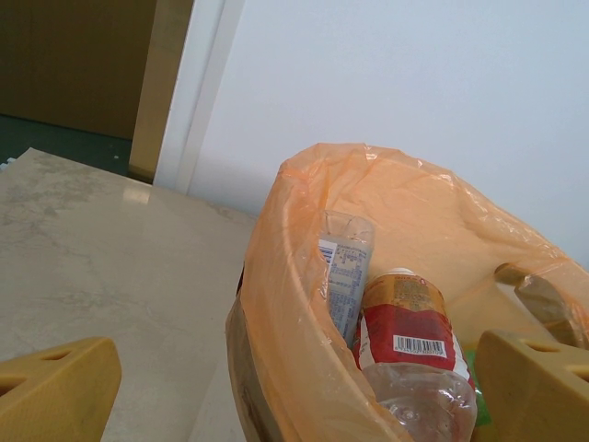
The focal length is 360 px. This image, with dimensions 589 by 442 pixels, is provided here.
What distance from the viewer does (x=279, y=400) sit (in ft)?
0.434

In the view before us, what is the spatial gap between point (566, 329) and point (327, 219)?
0.645ft

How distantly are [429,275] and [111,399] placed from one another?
30.1 cm

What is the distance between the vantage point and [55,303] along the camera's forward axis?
39.7 cm

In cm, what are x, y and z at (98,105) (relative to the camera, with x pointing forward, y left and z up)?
(188.1, 101.5, 59.8)

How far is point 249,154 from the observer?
62.8 centimetres

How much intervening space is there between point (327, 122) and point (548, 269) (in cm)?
40.0

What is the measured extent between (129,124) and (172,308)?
179.1 centimetres

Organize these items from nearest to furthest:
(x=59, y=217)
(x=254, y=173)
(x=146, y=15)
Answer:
(x=59, y=217) < (x=254, y=173) < (x=146, y=15)

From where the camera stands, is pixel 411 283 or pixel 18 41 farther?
pixel 18 41

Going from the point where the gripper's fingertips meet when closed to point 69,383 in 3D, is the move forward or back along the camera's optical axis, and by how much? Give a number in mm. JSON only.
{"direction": "back", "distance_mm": 18}

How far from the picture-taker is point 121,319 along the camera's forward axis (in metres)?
0.415

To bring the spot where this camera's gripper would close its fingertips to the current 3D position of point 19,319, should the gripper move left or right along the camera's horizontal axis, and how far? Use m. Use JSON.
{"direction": "left", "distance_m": 0.283}

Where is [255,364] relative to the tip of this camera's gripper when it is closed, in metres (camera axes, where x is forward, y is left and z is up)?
(0.057, 0.016, -0.027)

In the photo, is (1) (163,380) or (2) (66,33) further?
(2) (66,33)

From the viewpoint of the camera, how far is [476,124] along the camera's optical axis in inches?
23.54

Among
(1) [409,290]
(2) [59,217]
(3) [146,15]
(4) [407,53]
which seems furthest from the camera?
(3) [146,15]

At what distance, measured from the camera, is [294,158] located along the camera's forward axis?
0.204m

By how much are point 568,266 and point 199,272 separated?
1.390 ft

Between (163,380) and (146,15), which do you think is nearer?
(163,380)

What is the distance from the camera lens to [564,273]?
0.270 metres

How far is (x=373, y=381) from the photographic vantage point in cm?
17.0

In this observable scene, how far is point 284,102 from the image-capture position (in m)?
0.575

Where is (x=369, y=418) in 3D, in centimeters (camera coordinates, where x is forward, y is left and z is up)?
(10.3, -2.3, -5.8)

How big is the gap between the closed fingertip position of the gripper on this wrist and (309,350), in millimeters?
27

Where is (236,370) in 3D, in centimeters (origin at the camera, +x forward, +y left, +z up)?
(17.0, 2.6, -7.2)

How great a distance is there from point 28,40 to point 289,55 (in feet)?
5.802
